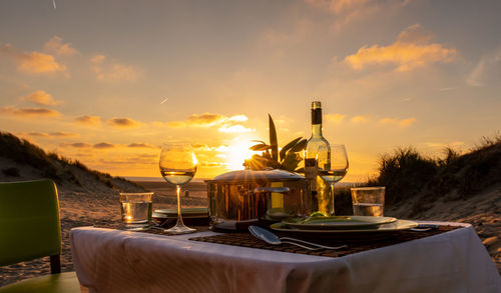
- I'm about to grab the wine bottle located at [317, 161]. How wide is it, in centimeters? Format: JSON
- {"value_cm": 6.1}
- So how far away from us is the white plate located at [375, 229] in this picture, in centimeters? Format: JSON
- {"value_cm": 113.3}
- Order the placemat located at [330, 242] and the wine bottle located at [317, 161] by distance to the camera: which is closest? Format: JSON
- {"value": "placemat"}
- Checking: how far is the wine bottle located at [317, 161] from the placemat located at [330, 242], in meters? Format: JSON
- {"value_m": 0.357}
